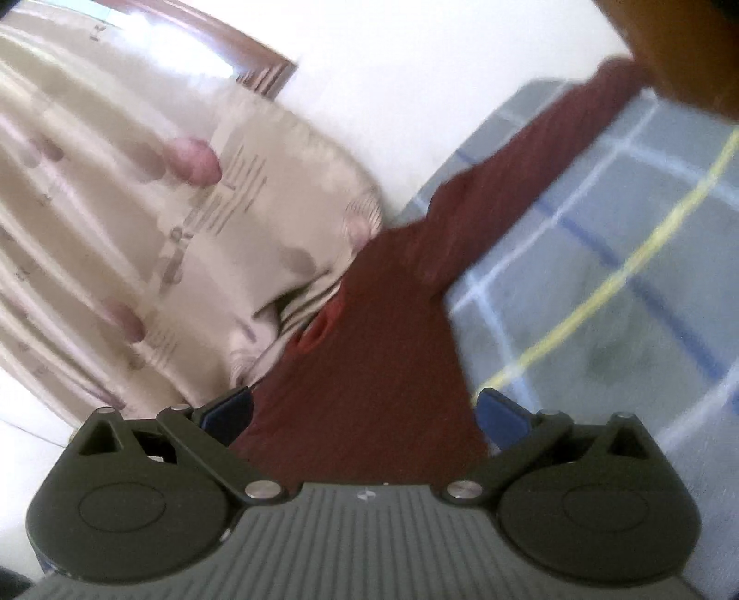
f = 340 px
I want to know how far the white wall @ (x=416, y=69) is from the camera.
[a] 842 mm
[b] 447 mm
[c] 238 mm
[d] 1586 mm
b
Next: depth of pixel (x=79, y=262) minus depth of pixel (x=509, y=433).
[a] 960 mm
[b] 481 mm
b
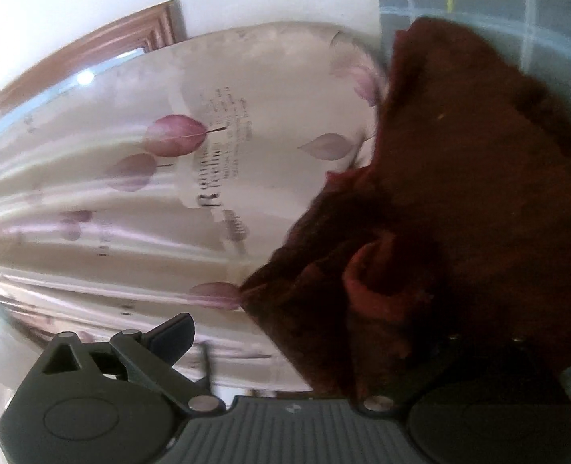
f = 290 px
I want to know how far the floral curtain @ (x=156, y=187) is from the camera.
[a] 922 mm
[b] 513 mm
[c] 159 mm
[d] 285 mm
b
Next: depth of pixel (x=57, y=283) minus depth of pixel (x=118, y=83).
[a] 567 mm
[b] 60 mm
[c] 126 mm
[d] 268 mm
d
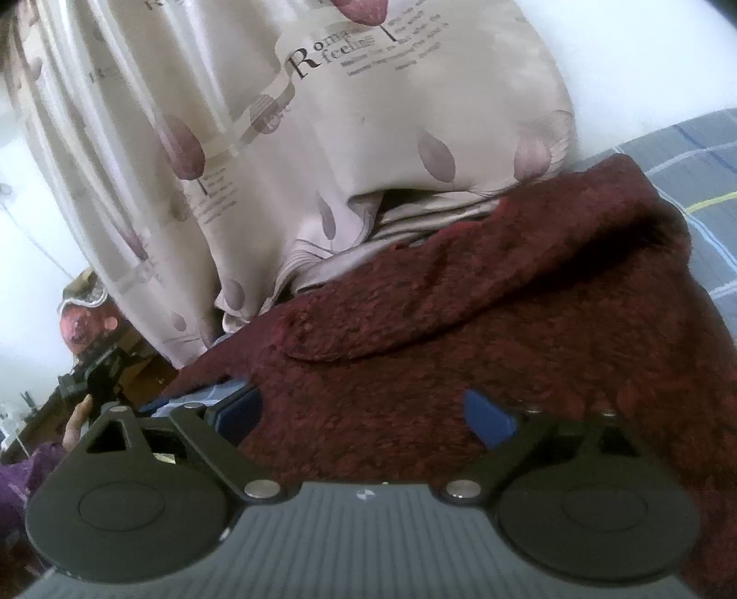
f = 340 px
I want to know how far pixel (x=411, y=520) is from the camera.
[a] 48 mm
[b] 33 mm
a
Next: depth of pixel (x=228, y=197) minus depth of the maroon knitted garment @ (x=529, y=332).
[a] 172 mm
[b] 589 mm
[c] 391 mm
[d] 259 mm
c
